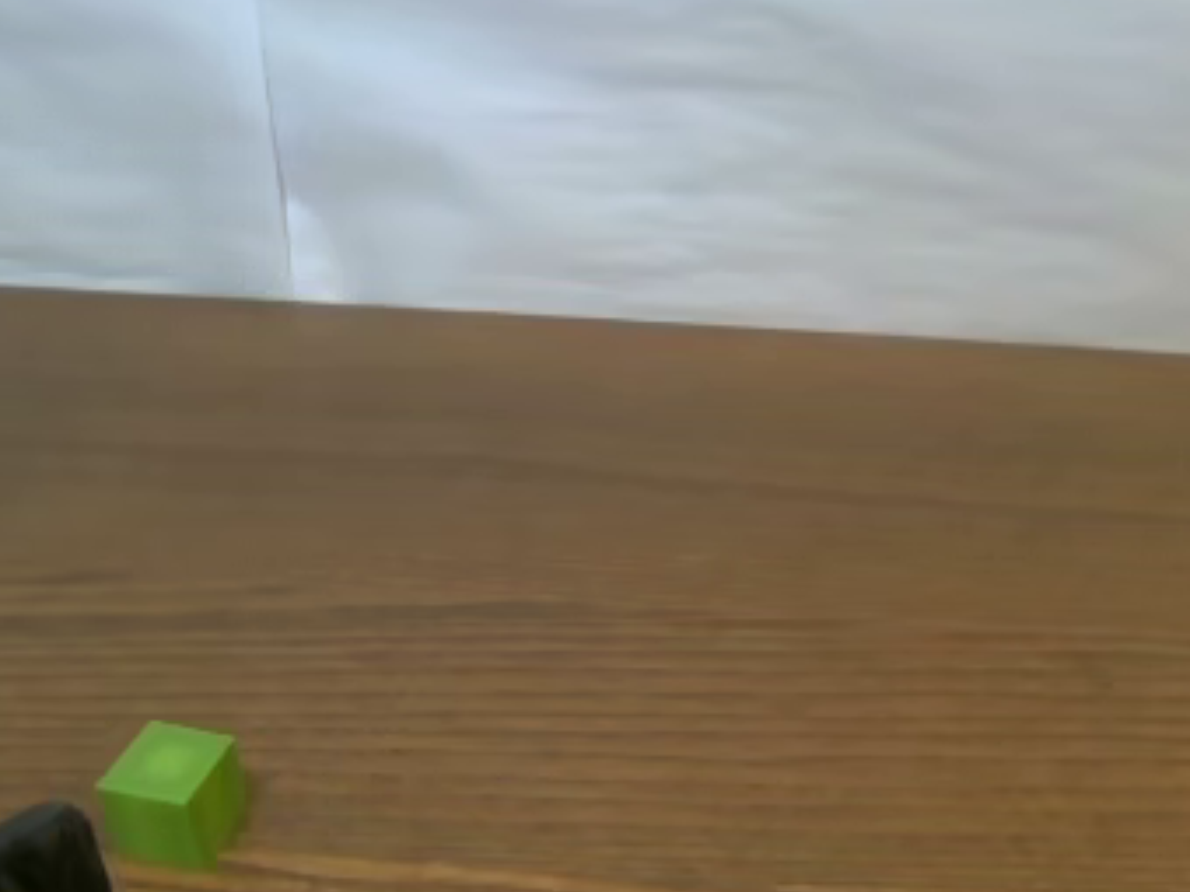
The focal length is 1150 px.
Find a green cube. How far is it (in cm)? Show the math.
Pixel: (169, 795)
Edges: (100, 783), (245, 807)
Size in the image = √((245 − 100)² + (807 − 783)²) = 147 px
True size ≈ 3.8 cm
Depth = focal length × true size ÷ size in the image = 1150 × 3.8 ÷ 147 = 29.7 cm
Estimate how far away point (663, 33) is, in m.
0.553
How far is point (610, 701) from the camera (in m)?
0.373
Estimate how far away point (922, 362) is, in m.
0.605
